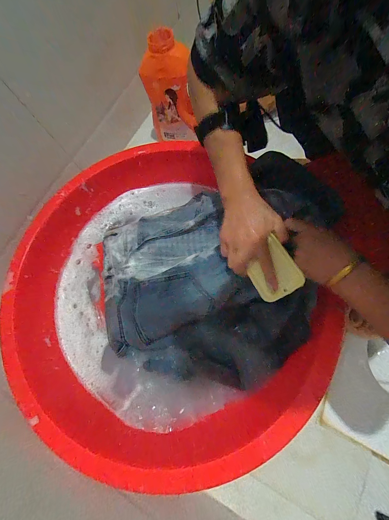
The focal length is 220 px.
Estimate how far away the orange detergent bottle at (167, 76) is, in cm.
57.5
